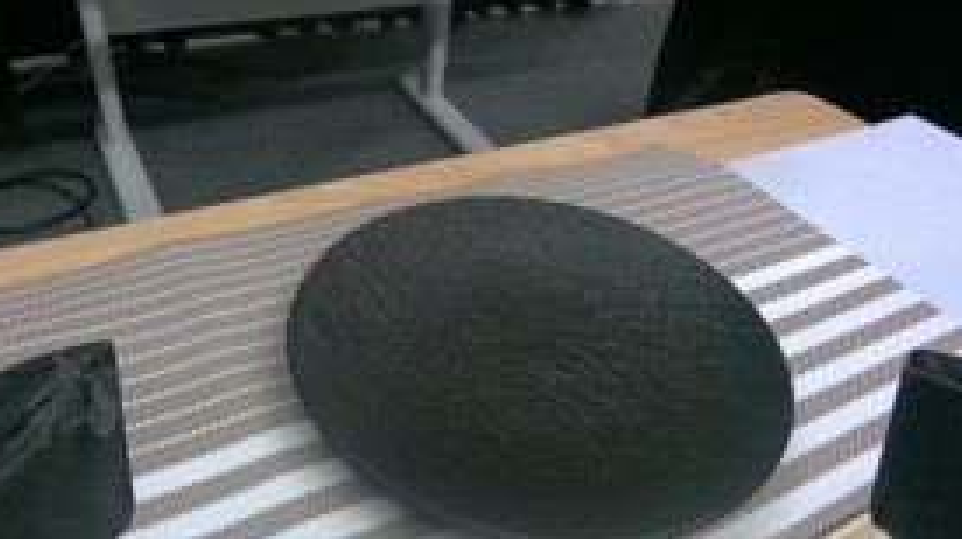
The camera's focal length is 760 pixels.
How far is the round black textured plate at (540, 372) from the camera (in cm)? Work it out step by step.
Actual size ≈ 20.1 cm
Opposite edges: (293, 322), (790, 421)
Apparent size = √((790 - 293)² + (421 - 322)²) = 507 px
Distance from the camera = focal length · actual size / apparent size = 760 · 20.1 / 507 = 30.1 cm
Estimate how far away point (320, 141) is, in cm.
176.5
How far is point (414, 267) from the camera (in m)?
0.360
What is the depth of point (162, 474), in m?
0.280
